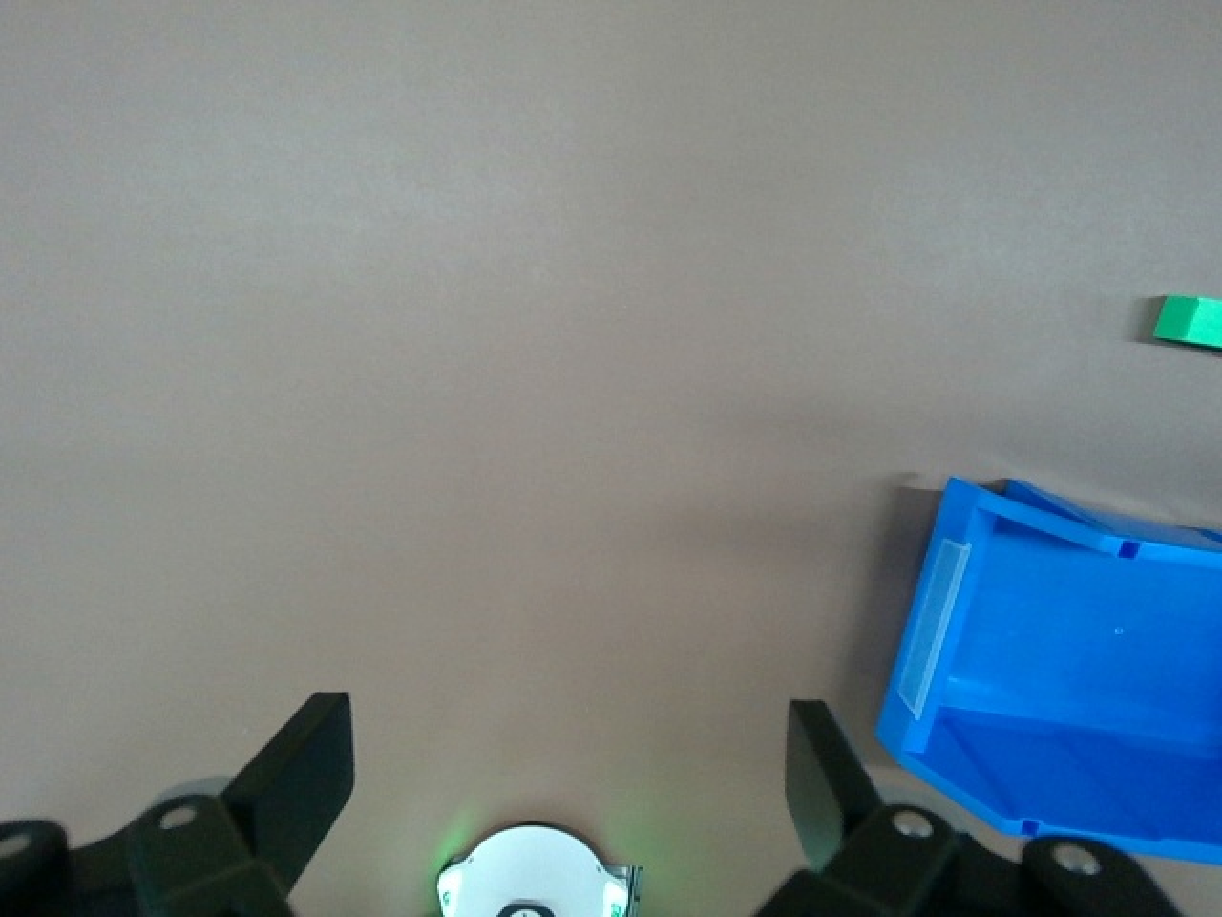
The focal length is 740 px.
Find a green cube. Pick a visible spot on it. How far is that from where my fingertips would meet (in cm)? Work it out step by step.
Where the fingertips would meet: pixel (570, 746), depth ≈ 16.4 cm
Green cube: pixel (1186, 319), depth ≈ 57.7 cm
Ahead = object depth − fingertip depth = 57.7 − 16.4 = 41.3 cm
Right of the fingertips ≈ 45.8 cm
Down from the fingertips ≈ -17.8 cm
Total distance = √(ahead² + right² + down²) = √(41.3² + 45.8² + (-17.8)²) = 64.2 cm
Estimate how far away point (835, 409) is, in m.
0.616
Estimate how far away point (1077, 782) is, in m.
0.597
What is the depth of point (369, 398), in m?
0.618
